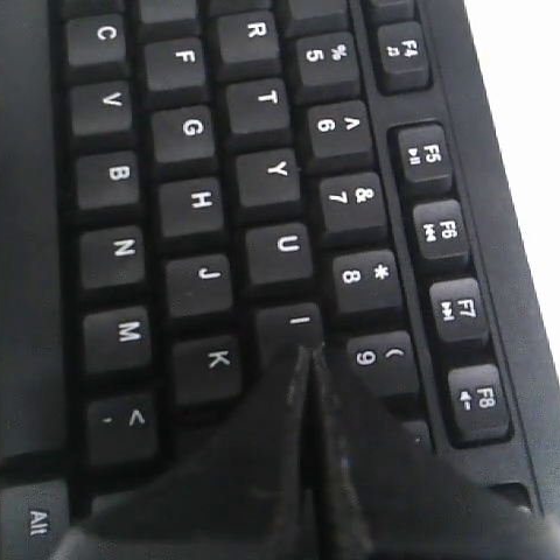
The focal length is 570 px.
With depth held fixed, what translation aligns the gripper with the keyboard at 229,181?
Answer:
0.7 inches to the left, 1.7 inches up.
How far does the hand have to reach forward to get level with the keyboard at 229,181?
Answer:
1.4 inches.
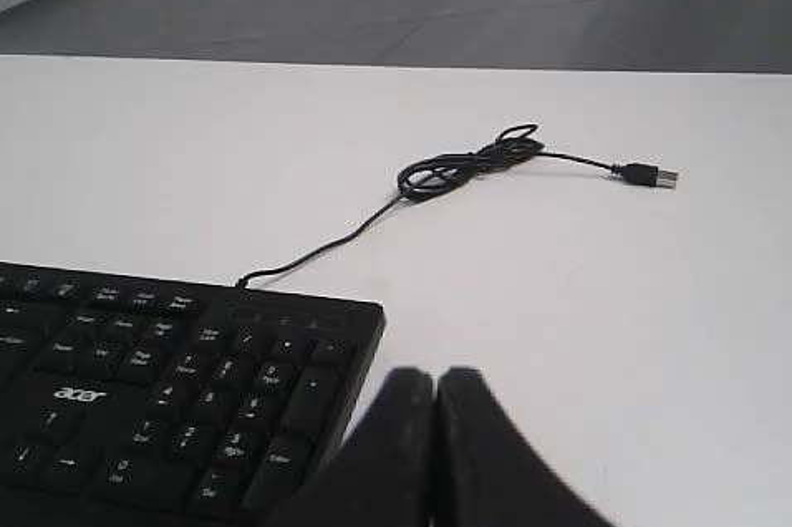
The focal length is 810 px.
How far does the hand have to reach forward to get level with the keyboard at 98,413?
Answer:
7.4 inches.
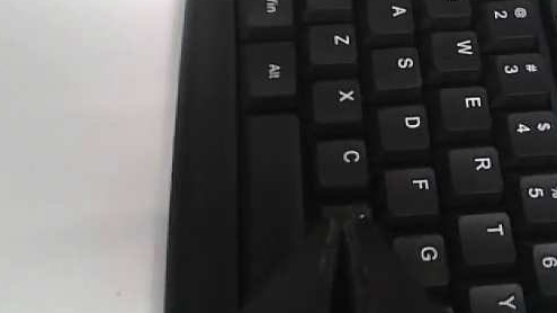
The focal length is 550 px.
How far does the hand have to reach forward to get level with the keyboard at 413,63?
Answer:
2.6 inches.
